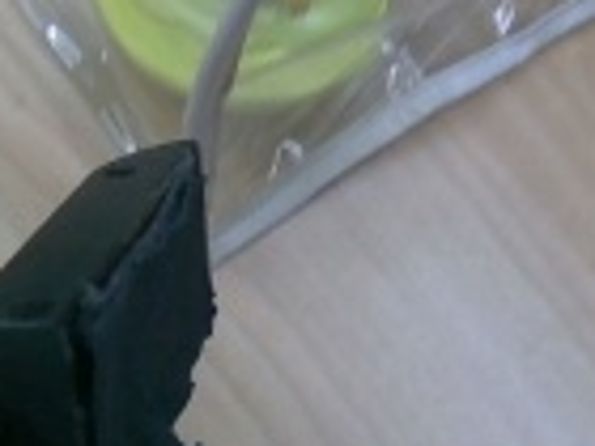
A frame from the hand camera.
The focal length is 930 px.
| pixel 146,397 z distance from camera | 83 mm |
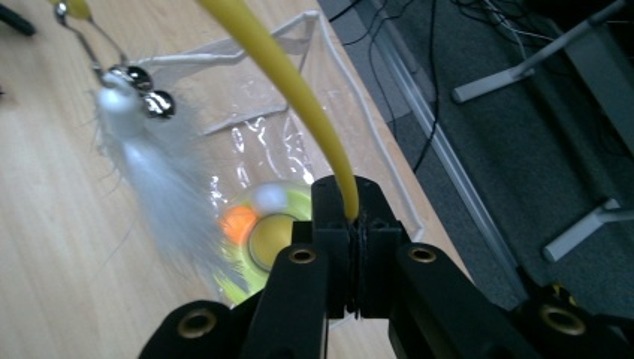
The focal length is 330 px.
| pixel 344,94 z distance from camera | 528 mm |
